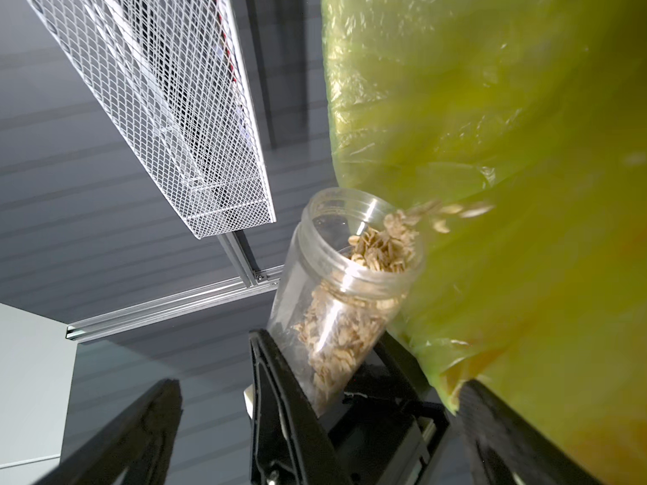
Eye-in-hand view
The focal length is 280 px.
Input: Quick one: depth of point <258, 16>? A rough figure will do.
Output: 29 cm, roughly.
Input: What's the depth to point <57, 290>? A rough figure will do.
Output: Depth: 59 cm.
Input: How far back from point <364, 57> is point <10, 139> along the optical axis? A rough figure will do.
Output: The gap is 16 cm.
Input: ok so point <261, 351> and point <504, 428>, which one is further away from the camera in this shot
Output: Point <261, 351> is deeper.
